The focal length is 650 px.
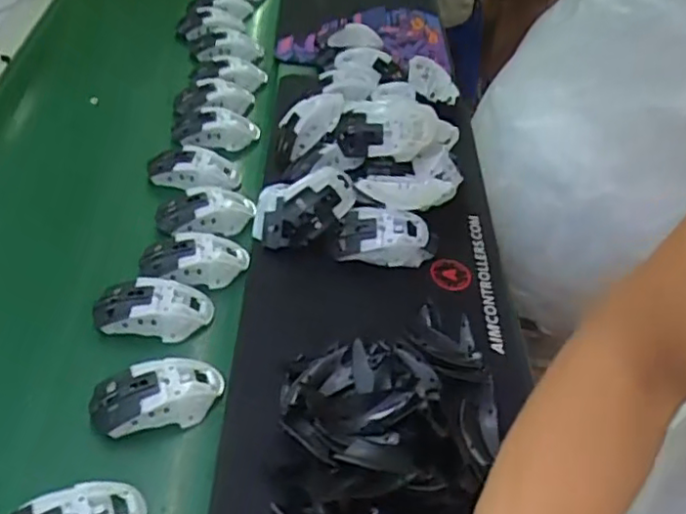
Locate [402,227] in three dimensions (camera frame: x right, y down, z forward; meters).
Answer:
(0.068, -0.034, 0.745)

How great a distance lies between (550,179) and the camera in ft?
2.789

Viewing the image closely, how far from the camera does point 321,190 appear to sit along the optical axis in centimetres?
73.8

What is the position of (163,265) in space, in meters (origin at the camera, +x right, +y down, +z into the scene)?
(-0.192, 0.009, 0.690)

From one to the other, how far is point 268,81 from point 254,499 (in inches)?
25.85

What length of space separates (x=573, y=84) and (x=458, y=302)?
0.315 meters

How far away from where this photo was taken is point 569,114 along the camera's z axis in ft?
2.604

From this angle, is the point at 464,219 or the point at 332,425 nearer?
the point at 332,425

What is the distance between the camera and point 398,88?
3.139 feet

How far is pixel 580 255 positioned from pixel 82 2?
1.311m

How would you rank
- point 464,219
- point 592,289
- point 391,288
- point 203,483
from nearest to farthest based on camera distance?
point 203,483
point 391,288
point 464,219
point 592,289

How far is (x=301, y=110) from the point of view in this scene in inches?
32.25

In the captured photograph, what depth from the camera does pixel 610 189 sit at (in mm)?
838

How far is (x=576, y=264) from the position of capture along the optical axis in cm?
91.5

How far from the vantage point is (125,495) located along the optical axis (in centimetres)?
53.3

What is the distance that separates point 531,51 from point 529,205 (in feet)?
0.709

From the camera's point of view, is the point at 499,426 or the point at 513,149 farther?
the point at 513,149

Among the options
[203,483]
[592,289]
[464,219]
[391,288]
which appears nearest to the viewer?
[203,483]

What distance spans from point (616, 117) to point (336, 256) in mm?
384

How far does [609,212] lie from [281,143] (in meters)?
0.442

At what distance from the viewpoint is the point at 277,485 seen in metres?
0.536

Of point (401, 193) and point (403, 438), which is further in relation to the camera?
point (401, 193)

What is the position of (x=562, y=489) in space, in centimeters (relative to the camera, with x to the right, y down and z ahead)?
(12.4, 13.1, 36.5)
